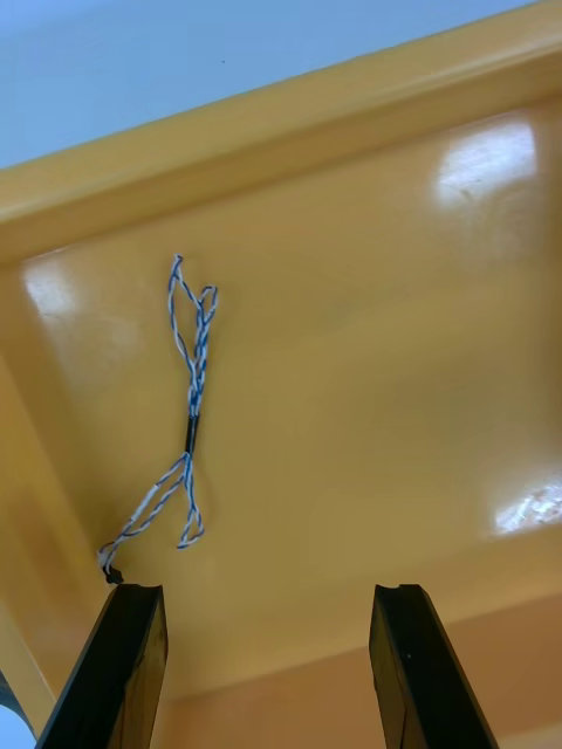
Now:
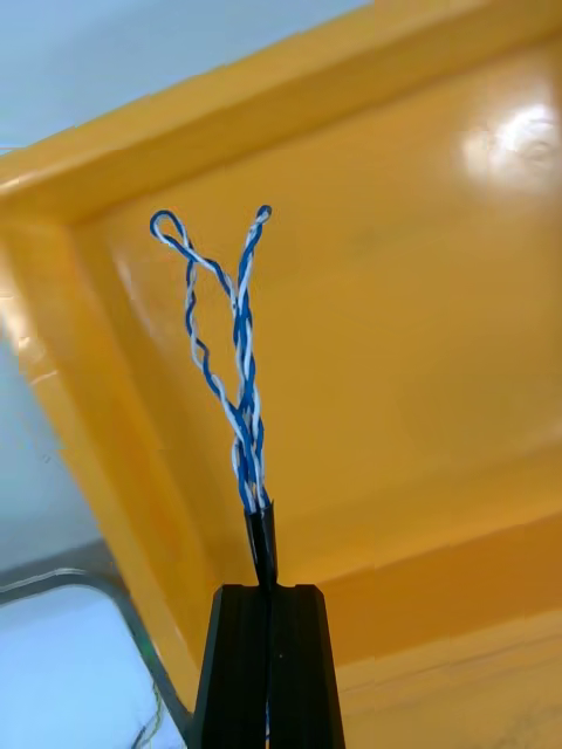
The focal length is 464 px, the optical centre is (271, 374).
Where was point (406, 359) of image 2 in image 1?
[377, 446]
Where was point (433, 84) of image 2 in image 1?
[429, 148]
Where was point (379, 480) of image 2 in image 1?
[339, 570]
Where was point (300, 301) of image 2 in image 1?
[263, 377]
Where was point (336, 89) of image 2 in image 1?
[321, 150]
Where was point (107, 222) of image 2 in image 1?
[37, 271]
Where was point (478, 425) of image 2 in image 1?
[448, 517]
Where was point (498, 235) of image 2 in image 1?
[486, 319]
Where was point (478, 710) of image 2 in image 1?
out of view
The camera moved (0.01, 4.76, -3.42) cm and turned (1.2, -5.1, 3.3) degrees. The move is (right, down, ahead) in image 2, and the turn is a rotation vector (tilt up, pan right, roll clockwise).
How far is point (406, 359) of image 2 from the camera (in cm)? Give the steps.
Match in image 1: (377, 446)
Lens distortion: small
Without the rotation = (377, 446) rotated by (-1.2, 5.1, -3.3) degrees = (426, 450)
Disparity in y = 450 − 359 = 91 px
Pixels from centre = 450 − 374 = 76 px
Depth = (focal length × move down − pixels from centre × move ahead) ÷ disparity = (464 × 4.76 − 76 × (-3.42)) ÷ 91 = (2208.64 − (-259.92)) ÷ 91 = 2468.56 ÷ 91 = 27.1 cm
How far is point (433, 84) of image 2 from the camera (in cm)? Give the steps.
Match in image 1: (429, 148)
Lens distortion: small
Without the rotation = (429, 148) rotated by (-1.2, 5.1, -3.3) degrees = (461, 142)
Disparity in y = 142 − 84 = 58 px
Pixels from centre = 142 − 374 = -232 px
Depth = (focal length × move down − pixels from centre × move ahead) ÷ disparity = (464 × 4.76 − (-232) × (-3.42)) ÷ 58 = (2208.64 − 793.44) ÷ 58 = 1415.2 ÷ 58 = 24.4 cm
